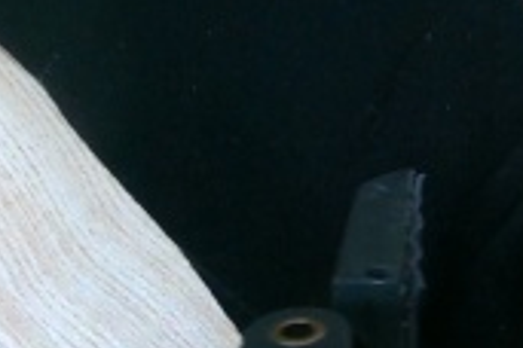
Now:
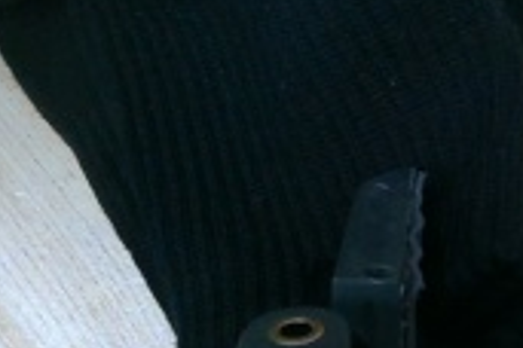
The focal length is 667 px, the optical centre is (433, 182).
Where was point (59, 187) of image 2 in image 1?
out of view
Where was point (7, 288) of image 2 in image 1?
out of view
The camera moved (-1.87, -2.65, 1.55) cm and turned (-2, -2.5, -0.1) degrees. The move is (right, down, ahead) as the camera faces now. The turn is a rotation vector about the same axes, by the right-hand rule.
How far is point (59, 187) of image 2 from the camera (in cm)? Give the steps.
Match in image 1: out of view, so can't triangulate
Depth ≈ 13.8 cm
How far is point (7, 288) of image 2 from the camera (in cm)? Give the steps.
Match in image 1: out of view, so can't triangulate
Depth ≈ 13.6 cm
